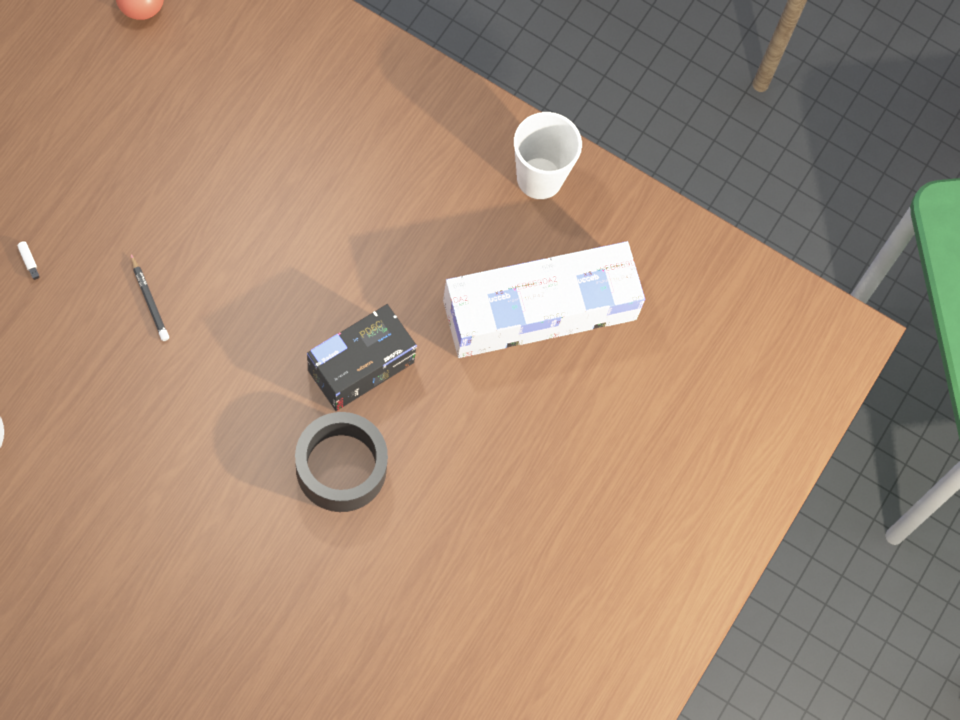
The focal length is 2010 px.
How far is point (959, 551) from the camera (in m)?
3.180
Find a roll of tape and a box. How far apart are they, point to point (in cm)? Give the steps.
Roll of tape: at (341, 428), depth ~ 221.0 cm
Box: at (542, 299), depth ~ 223.3 cm
Difference in the image plane ~ 26.3 cm
Depth difference = 223.3 - 221.0 = 2.3 cm
Distance = sqrt(difference in the image plane**2 + depth difference**2) = sqrt(26.3**2 + 2.3**2) = 26.4 cm
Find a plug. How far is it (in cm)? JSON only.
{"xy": [28, 260], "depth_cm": 226.6}
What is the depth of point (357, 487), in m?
2.167
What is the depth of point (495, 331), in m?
2.218
